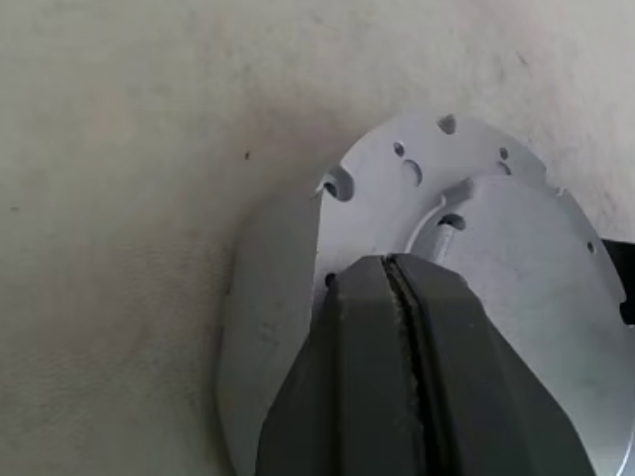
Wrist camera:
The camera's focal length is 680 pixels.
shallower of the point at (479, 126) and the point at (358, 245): The point at (358, 245).
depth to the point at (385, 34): 0.198 m.
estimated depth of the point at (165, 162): 0.132 m.
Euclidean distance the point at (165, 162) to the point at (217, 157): 0.013 m.
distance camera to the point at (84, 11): 0.127 m.
